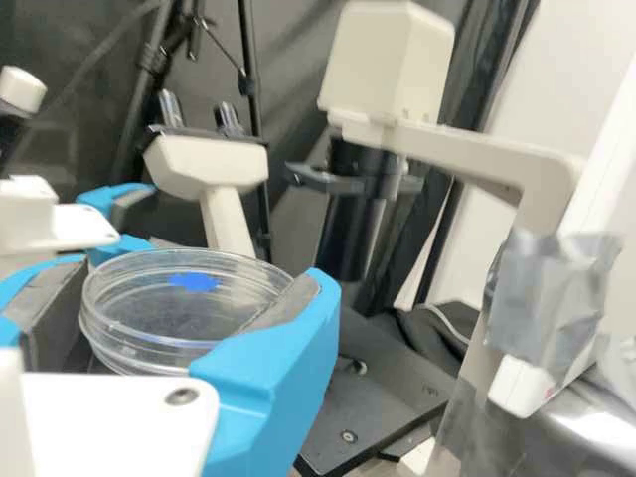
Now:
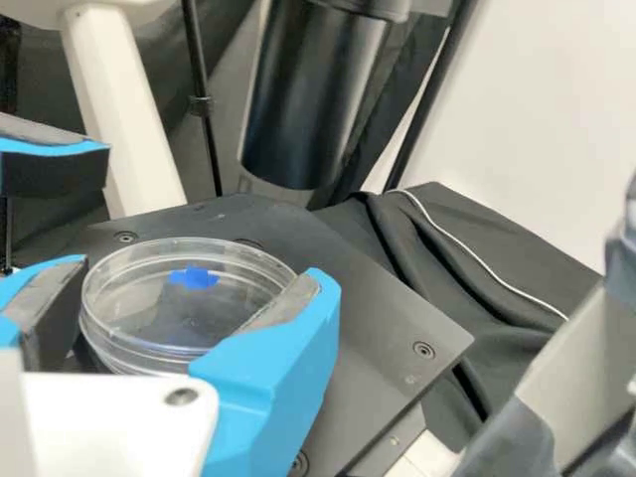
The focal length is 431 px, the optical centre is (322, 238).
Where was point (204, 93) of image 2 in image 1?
[267, 229]
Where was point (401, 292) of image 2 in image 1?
[417, 360]
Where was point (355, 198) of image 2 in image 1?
[388, 312]
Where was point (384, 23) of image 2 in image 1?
[385, 200]
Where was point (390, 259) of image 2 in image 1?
hidden
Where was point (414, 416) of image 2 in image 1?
[424, 429]
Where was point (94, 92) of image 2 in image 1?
[220, 234]
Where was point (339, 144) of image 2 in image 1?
[368, 257]
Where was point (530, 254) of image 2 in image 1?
hidden
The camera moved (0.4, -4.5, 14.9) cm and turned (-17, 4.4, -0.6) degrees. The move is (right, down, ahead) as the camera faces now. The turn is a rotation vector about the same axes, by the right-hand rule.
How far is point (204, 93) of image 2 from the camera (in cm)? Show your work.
In image 1: (267, 229)
Lens distortion: small
Corrected for the turn = (267, 229) rotated by (17, -4.4, 0.6) degrees = (230, 94)
Shift in x = 230 - 204 = 26 px
Pixels from centre = 230 - 322 = -92 px
Depth = (focal length * move right - pixels from centre * move ahead) / shift = (431 * 0.4 - (-92) * 14.9) / 26 = (172.4 - (-1370.8)) / 26 = 1543.2 / 26 = 59.4 cm
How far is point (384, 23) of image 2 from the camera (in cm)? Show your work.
In image 1: (385, 200)
Lens distortion: small
Corrected for the turn = (385, 200) rotated by (17, -4.4, 0.6) degrees = (356, 65)
Shift in y = 65 - 23 = 42 px
Pixels from centre = 65 - 238 = -173 px
Depth = (focal length * move down - pixels from centre * move ahead) / shift = (431 * (-4.5) - (-173) * 14.9) / 42 = (-1939.5 - (-2577.7)) / 42 = 638.2 / 42 = 15.2 cm
